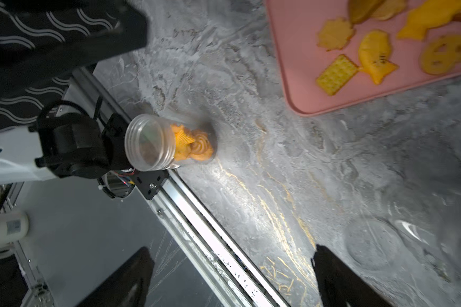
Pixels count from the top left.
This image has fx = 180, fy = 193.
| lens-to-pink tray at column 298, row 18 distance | 27.1 centimetres. |
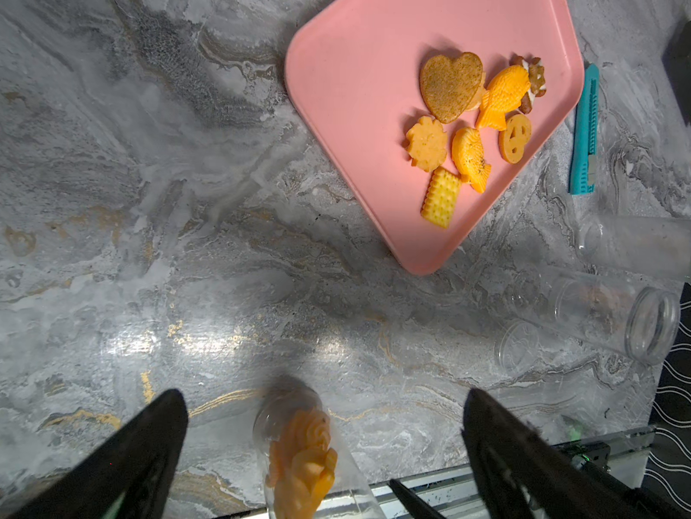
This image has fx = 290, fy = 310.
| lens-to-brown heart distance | 24.4 centimetres. |
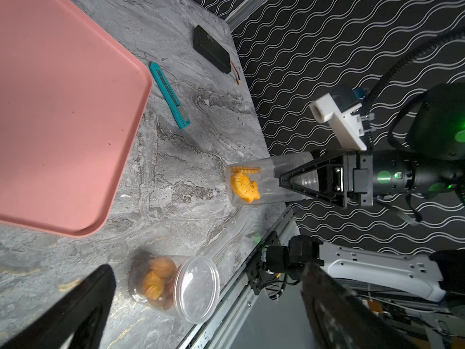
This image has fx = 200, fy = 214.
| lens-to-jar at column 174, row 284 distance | 24.1 centimetres. |
